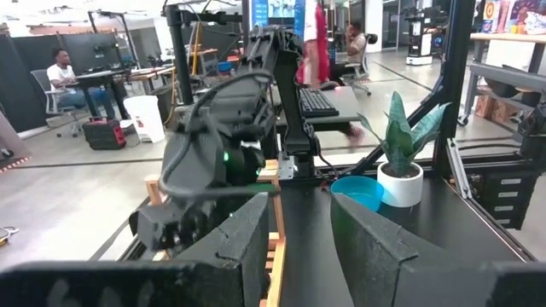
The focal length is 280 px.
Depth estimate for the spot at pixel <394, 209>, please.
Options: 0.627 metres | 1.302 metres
0.627 metres

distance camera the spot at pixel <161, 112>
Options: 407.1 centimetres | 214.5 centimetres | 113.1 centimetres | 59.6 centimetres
407.1 centimetres

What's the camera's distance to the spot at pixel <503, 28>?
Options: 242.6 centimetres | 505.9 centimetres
242.6 centimetres

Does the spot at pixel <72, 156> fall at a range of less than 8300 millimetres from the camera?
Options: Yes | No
Yes

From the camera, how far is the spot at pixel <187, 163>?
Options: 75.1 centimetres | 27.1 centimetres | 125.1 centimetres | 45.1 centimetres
27.1 centimetres

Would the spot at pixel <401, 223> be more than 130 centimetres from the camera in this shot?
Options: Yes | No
No

